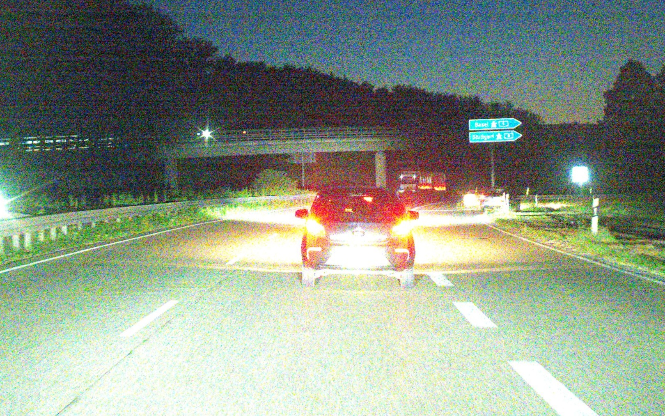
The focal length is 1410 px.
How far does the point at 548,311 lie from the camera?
17116 millimetres

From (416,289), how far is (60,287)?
496 cm

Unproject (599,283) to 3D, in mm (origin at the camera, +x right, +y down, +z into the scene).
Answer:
(4143, 1157, 21854)

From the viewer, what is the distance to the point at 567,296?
19311 millimetres

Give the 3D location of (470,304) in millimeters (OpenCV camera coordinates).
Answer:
(1746, 1219, 17851)

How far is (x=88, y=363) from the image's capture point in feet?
38.5

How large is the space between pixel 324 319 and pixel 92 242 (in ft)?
58.9

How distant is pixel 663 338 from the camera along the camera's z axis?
1409 centimetres

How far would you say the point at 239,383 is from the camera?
1064cm

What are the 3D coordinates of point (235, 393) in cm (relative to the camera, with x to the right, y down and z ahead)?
(-71, 135, 1029)

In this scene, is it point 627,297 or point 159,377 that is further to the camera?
point 627,297

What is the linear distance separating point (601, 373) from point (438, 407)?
229cm

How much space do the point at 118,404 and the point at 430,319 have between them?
267 inches

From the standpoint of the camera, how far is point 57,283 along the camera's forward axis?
20755 millimetres

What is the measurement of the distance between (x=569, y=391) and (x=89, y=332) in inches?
219

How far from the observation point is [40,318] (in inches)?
610

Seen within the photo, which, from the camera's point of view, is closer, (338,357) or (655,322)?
(338,357)

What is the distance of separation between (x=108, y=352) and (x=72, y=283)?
8.27m

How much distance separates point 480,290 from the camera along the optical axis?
2016 cm

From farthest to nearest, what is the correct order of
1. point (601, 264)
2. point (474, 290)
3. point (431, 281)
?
1. point (601, 264)
2. point (431, 281)
3. point (474, 290)

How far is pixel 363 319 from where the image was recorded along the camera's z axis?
51.9 feet

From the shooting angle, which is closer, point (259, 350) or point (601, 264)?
point (259, 350)

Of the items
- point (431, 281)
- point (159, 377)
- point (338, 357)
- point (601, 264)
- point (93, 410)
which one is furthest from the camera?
point (601, 264)
